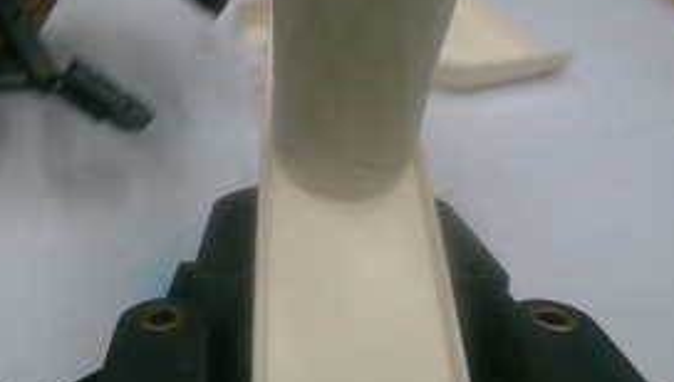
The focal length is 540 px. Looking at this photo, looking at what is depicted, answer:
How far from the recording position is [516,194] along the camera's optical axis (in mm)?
273

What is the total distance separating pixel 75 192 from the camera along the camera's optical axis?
239 millimetres

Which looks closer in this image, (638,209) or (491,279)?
(491,279)

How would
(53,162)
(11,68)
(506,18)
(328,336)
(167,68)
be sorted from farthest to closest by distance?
(506,18)
(167,68)
(53,162)
(11,68)
(328,336)

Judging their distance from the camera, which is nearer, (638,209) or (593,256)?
(593,256)

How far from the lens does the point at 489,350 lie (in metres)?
0.080

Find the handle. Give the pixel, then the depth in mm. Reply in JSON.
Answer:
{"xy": [360, 348], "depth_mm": 75}

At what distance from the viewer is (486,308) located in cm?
8.3

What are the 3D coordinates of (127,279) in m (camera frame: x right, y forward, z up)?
(-0.085, 0.210, -0.036)

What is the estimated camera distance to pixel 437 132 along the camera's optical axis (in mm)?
300

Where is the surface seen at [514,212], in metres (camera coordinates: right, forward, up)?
(0.083, 0.264, -0.010)

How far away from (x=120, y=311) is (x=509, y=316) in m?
0.168

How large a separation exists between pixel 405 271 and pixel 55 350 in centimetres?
15.9

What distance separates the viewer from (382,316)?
7.8 cm

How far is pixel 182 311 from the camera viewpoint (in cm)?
7.2

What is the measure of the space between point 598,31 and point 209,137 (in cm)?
28.9

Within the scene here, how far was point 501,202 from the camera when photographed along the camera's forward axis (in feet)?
0.878

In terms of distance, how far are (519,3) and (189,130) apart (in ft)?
0.890
